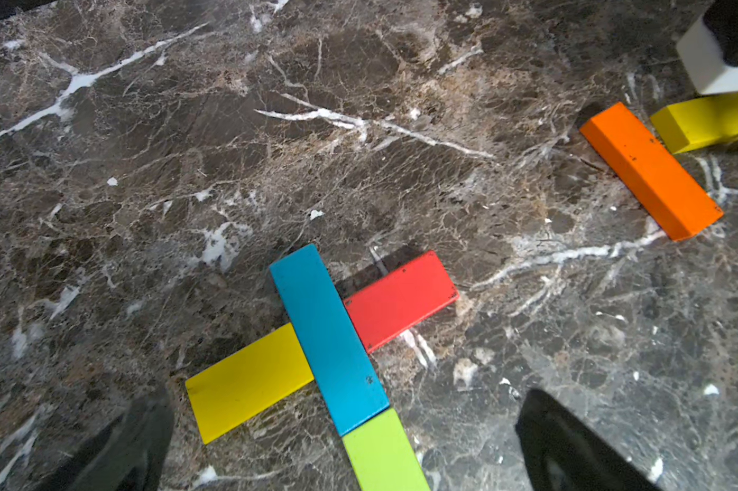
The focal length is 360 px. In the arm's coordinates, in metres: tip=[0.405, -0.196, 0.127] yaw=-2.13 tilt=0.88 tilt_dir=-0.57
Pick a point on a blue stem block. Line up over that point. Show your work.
Blue stem block: at (327, 336)
Spot straight below the gripper: (335, 389)
Gap right in the picture ≈ -0.005 m
Gap up in the picture ≈ 0.024 m
Picture right, in the arm's axes = (cos(yaw), sin(yaw)) = (cos(-2.13), sin(-2.13)) = (-0.531, -0.848)
Picture up, in the arm's axes = (-sin(yaw), cos(yaw)) = (0.848, -0.531)
Move = gap right × picture right + gap up × picture up = -0.005 × (-0.531, -0.848) + 0.024 × (0.848, -0.531) = (0.023, -0.009) m
Goal = tip + move = (0.405, -0.196) + (0.023, -0.009) = (0.428, -0.205) m
Length of the move = √(0.023² + (-0.009)²) = 0.025 m
Lined up before moving (within 0.02 m)? 0.025 ≥ 0.02, so no
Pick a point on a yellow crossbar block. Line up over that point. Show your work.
Yellow crossbar block: at (248, 380)
Spot straight below the gripper: (335, 389)
Gap right in the picture ≈ -0.044 m
Gap up in the picture ≈ 0.004 m
Picture right, in the arm's axes = (cos(yaw), sin(yaw)) = (cos(-2.13), sin(-2.13)) = (-0.531, -0.848)
Picture up, in the arm's axes = (-sin(yaw), cos(yaw)) = (0.848, -0.531)
Move = gap right × picture right + gap up × picture up = -0.044 × (-0.531, -0.848) + 0.004 × (0.848, -0.531) = (0.027, 0.035) m
Goal = tip + move = (0.405, -0.196) + (0.027, 0.035) = (0.432, -0.161) m
Length of the move = √(0.027² + 0.035²) = 0.044 m
Lined up before moving (within 0.02 m)? 0.044 ≥ 0.02, so no
